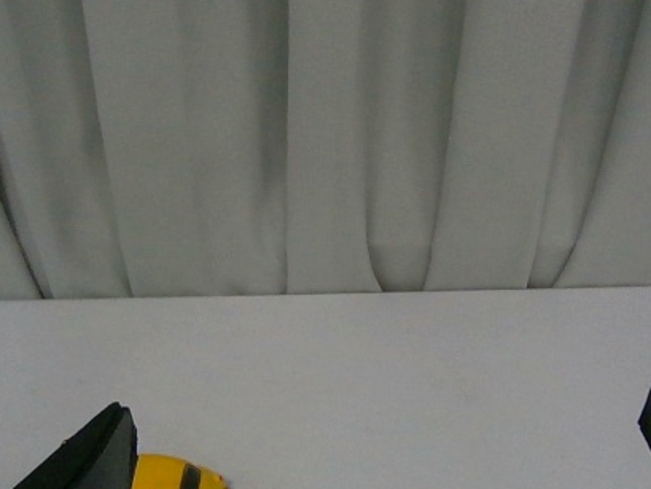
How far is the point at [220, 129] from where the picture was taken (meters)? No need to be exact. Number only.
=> 0.51
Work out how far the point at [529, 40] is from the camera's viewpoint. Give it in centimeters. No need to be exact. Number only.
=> 47
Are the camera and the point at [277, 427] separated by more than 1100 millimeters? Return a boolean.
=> False
